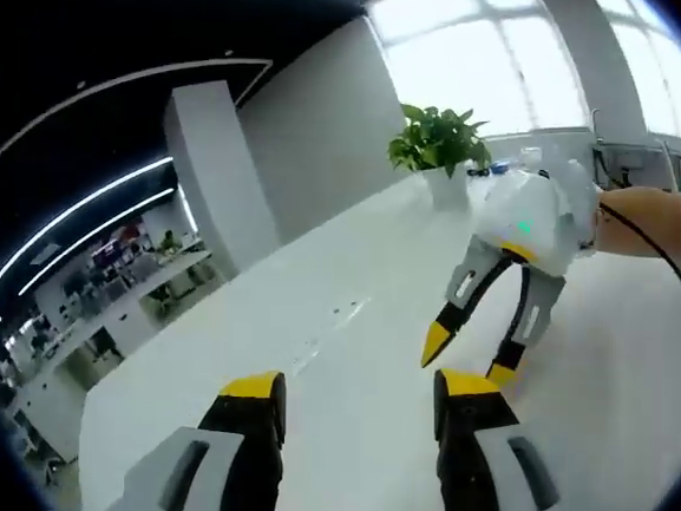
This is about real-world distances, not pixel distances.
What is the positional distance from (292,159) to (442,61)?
6.264 feet

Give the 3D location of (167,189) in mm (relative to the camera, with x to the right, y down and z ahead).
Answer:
(-3229, -1224, 3704)

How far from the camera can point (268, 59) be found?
1.965 meters

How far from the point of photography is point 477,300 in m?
0.190

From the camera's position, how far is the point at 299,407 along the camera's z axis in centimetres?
25.2

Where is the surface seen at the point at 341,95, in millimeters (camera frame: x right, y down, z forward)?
(-6, -1487, 1976)

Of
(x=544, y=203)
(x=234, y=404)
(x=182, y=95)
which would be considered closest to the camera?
(x=234, y=404)

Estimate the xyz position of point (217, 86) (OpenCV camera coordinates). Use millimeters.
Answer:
(-1292, -1739, 1918)

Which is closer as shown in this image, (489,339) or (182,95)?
(489,339)

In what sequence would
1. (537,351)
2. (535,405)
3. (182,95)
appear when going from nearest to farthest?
(535,405) < (537,351) < (182,95)

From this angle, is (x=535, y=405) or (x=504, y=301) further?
(x=504, y=301)

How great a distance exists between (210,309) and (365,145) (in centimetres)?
197.4

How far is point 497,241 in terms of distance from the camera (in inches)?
5.93

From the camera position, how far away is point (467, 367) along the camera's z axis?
0.731 feet

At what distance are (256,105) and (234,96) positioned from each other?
34.7 centimetres

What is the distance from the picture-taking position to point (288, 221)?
10.578ft

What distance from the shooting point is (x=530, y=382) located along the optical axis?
0.166 m

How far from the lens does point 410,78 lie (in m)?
1.581

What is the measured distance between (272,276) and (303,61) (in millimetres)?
2394

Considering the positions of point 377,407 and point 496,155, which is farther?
point 496,155

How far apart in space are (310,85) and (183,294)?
135.15 inches

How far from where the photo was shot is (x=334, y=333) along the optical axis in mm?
370

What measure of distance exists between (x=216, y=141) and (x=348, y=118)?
128.4cm
